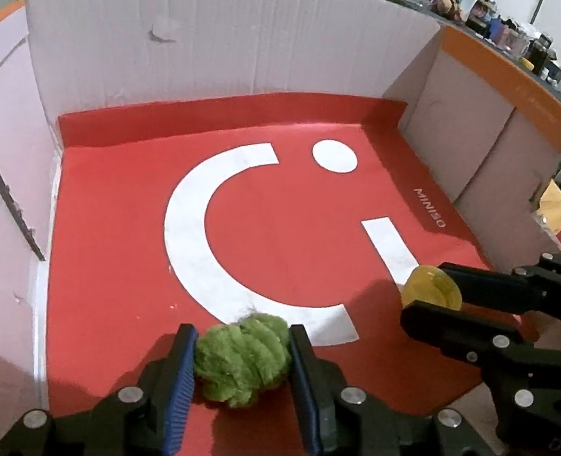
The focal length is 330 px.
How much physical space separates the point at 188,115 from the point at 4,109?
0.383 feet

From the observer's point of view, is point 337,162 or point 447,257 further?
point 337,162

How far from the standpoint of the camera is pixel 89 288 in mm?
128

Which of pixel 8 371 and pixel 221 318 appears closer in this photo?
pixel 8 371

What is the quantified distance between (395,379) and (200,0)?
0.709 feet

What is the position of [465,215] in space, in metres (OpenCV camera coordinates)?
(0.140, -0.011, 0.218)

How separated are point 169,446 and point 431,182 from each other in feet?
0.775

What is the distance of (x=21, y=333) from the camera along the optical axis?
9.3 cm

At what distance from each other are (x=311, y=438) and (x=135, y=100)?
19.4 centimetres

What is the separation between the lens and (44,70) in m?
0.132

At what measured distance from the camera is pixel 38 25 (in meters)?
0.111

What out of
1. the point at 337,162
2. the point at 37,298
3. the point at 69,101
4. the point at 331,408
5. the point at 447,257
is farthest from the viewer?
the point at 337,162

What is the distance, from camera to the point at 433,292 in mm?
135

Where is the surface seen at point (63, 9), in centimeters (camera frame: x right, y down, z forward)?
(-10.6, -11.7, 11.3)

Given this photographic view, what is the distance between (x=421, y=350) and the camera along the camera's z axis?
141mm

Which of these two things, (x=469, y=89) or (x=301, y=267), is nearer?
(x=301, y=267)

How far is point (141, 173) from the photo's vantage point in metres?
0.178

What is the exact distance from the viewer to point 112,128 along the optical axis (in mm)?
179

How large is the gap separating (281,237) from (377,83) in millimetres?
148

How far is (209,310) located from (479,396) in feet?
0.467

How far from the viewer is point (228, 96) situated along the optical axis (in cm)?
19.9

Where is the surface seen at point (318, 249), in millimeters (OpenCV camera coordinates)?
(20, 11, 171)

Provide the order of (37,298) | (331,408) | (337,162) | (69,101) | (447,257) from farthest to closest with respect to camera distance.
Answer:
(337,162)
(447,257)
(69,101)
(37,298)
(331,408)
